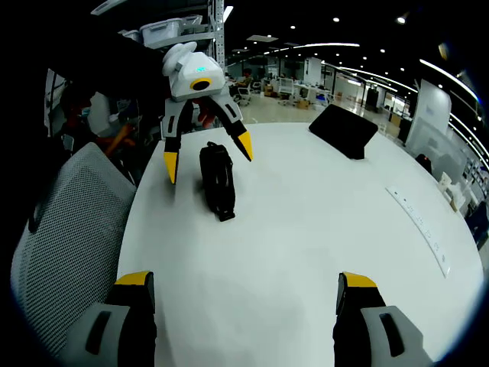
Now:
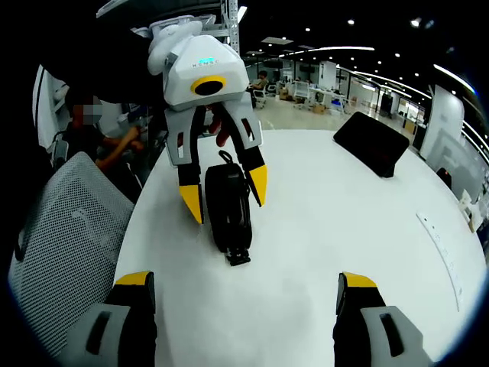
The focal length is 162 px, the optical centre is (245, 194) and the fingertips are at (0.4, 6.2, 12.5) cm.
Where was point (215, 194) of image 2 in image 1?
[207, 164]
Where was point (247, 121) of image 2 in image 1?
[229, 105]
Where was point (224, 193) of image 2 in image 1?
[213, 161]
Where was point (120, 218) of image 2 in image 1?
[124, 202]
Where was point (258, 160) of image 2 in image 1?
[242, 129]
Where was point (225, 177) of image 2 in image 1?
[213, 152]
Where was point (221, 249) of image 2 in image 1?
[211, 209]
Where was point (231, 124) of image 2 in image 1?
[217, 108]
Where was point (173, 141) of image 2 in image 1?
[166, 122]
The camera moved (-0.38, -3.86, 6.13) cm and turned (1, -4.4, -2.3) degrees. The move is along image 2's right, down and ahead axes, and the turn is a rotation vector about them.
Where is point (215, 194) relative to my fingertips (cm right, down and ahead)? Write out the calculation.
Same point in image 1: (207, 164)
Lens distortion: small
With the camera's turn undone = (207, 164) rotated by (-1, 4.4, 2.3) degrees = (221, 166)
Shift in y = 166 - 194 = -28 px
Pixels from centre = 166 - 194 = -28 px
Depth = (focal length * move down - pixels from centre * move ahead) / shift = (162 * (-3.86) - (-28) * 6.13) / (-28) = (-625.32 - (-171.64)) / (-28) = -453.68 / (-28) = 16.2 cm
Right of the camera = (x - centre x) * depth / focal length = (215 - 245) * 16.2 / 162 = -3.0 cm
Down from the camera = (y - centre y) * depth / focal length = (194 - 194) * 16.2 / 162 = 0.0 cm
Offset = (right, down, depth) - fingertips = (-3.0, 0.0, 16.2) - (0.4, 6.2, 12.5) = (-3.4, -6.2, 3.7) cm
If I closed now, would that point be between the fingertips? no
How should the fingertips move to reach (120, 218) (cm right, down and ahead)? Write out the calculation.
Same point in image 1: (124, 202)
Lens distortion: too large to triangulate
Depth by eye ≈ 23.0 cm
Right of the camera ≈ -23.1 cm
Down from the camera ≈ 4.4 cm
Offset = (right, down, depth) - fingertips = (-23.1, 4.4, 23.0) - (0.4, 6.2, 12.5) = (-23.5, -1.8, 10.5) cm
If I closed now, would that point be between the fingertips? no
